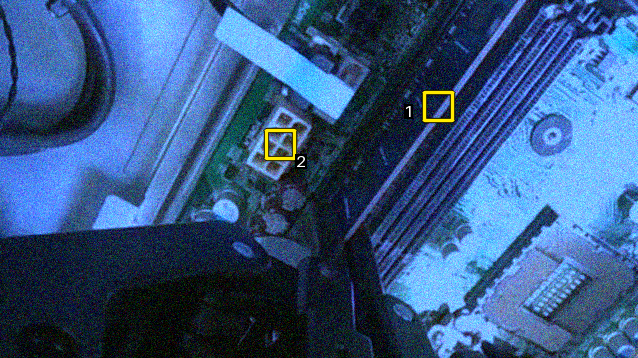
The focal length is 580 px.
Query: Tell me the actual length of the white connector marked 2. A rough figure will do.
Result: 0.02 meters
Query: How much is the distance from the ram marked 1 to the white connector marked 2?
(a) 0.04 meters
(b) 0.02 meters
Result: a
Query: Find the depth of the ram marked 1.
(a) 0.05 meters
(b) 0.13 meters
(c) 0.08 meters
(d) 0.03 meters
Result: b
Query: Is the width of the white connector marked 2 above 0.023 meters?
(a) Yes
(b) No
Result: b
